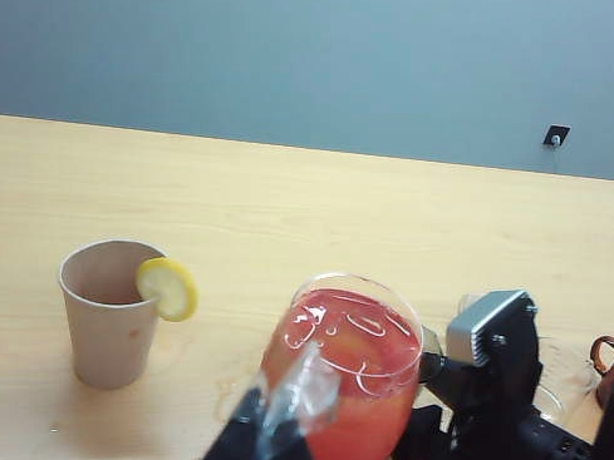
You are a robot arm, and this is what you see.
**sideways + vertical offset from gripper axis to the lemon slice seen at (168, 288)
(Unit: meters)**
Go 0.097m to the left and 0.173m down.

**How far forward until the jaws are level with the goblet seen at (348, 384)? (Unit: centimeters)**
Approx. 10.9cm.

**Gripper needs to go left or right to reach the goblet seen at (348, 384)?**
Looks like right.

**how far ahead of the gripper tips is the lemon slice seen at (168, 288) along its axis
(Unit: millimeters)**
The lemon slice seen at (168, 288) is 242mm ahead.

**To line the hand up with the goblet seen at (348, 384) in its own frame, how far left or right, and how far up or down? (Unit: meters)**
Go 0.020m to the right and 0.115m down.

